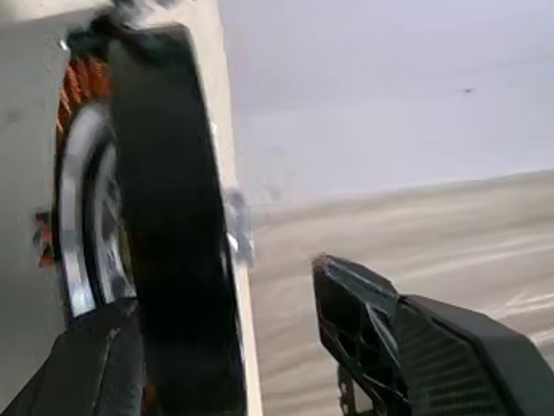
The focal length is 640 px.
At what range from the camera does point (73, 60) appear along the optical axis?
4.92 inches

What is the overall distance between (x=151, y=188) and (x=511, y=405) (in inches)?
2.55

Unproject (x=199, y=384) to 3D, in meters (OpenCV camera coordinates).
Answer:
(-0.013, 0.031, 0.108)

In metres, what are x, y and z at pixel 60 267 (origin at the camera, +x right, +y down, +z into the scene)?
(-0.037, 0.010, 0.105)

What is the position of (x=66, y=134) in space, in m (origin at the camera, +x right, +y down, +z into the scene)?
(-0.038, -0.014, 0.113)

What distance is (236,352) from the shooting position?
0.353ft

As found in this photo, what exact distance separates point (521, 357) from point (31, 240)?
0.248 ft

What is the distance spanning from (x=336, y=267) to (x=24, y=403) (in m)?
0.146

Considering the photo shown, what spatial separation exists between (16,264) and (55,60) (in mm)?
43

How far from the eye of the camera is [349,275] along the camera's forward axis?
0.212 meters

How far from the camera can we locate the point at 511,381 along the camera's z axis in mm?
73

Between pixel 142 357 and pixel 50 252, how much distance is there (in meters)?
0.024

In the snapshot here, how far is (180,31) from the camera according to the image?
0.125 meters

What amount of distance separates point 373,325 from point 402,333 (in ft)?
0.354

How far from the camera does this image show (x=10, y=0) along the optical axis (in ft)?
0.551

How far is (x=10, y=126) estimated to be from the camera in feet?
0.357

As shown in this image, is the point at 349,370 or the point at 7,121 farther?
the point at 349,370

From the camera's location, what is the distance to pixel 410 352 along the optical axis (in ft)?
0.334

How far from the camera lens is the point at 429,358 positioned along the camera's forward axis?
0.301 ft
